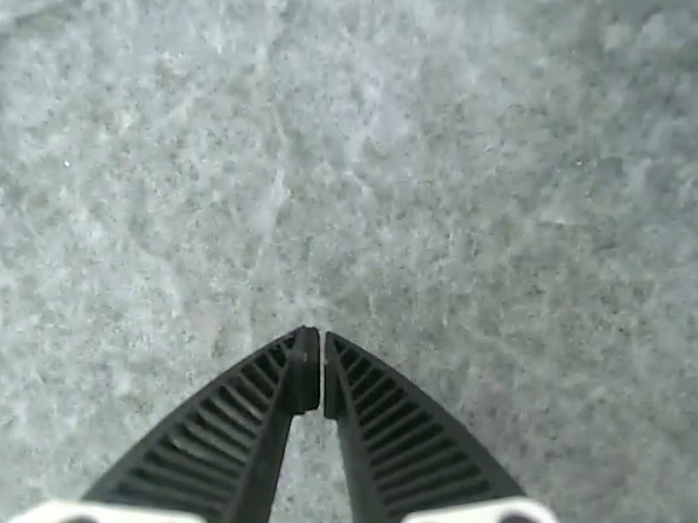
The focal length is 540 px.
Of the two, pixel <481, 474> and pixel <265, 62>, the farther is pixel <265, 62>.
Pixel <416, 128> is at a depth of thirteen centimetres.
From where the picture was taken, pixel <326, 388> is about twelve centimetres away.
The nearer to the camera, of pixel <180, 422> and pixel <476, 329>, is pixel <180, 422>.
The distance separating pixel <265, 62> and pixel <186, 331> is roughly seven centimetres.
